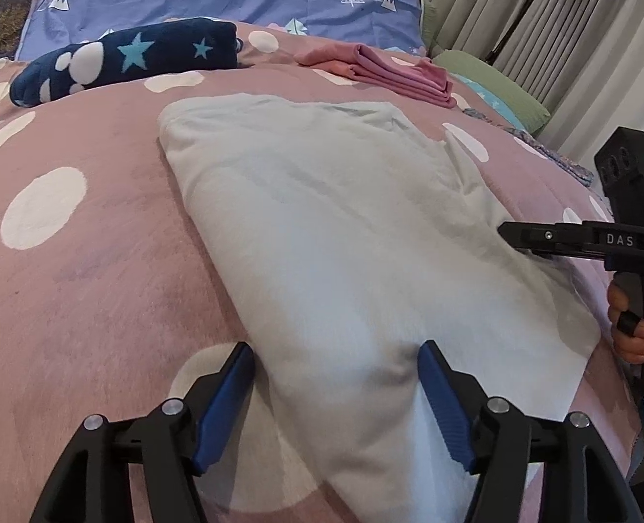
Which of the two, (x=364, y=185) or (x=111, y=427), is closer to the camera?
(x=111, y=427)

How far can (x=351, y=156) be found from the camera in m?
0.183

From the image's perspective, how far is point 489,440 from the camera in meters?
0.057

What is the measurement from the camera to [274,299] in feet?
0.334

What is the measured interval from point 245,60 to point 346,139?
448mm

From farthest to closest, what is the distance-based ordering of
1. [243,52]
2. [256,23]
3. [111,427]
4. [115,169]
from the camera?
[256,23] > [243,52] > [115,169] > [111,427]

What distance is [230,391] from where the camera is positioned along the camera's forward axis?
83mm

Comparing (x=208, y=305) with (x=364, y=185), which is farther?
(x=364, y=185)

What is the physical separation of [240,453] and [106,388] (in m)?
0.057

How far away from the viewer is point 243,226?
0.381 ft

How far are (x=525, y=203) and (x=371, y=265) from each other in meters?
0.215

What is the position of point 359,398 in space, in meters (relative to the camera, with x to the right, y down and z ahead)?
(0.012, 0.045, 0.090)

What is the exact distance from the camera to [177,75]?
0.264 m

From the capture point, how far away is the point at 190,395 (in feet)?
0.244

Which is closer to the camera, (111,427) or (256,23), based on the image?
(111,427)

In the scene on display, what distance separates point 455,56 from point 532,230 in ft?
4.176

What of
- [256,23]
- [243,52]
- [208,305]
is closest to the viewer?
[208,305]

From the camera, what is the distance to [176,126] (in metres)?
0.154

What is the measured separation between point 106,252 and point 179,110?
0.111 metres

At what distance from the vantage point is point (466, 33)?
40.55 inches

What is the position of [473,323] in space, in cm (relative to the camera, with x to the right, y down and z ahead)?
(7.3, 3.0, 12.9)

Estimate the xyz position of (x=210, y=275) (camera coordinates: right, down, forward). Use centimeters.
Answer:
(-4.9, 0.6, 12.5)

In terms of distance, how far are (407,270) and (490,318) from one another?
52mm
